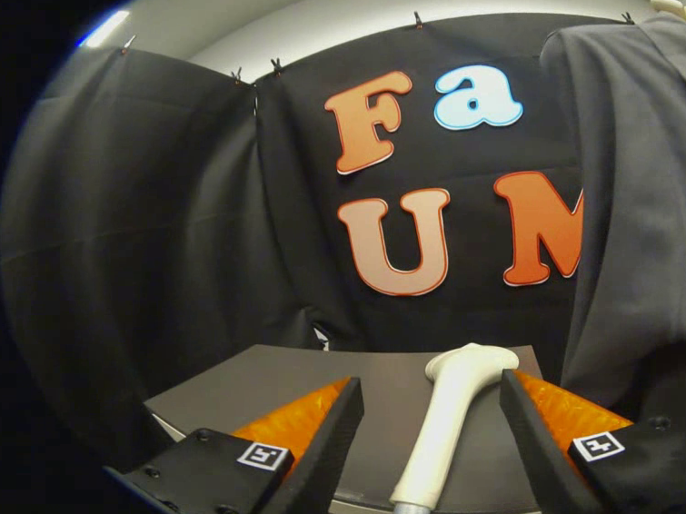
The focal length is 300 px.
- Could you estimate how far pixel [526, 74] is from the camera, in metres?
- 0.561 m.
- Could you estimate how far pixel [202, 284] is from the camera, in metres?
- 0.795 m.
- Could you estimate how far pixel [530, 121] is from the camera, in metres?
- 0.589 m.
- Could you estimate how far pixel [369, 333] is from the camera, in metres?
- 1.001 m.
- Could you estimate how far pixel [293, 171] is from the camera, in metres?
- 1.058 m.
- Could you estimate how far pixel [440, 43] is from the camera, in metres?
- 0.696 m.
